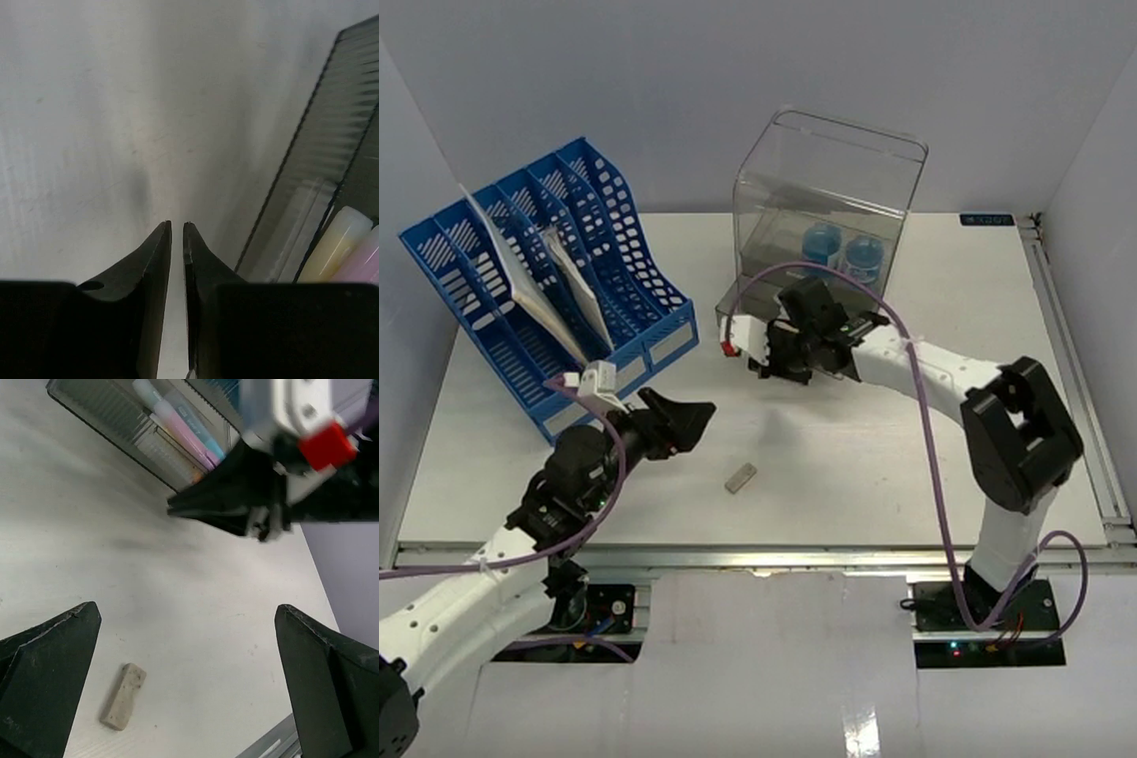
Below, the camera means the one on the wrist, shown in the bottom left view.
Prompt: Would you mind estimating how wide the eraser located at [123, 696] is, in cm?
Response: 2.3 cm

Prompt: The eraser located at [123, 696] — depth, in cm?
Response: 27.8 cm

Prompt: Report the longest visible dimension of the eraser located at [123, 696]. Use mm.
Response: 56 mm

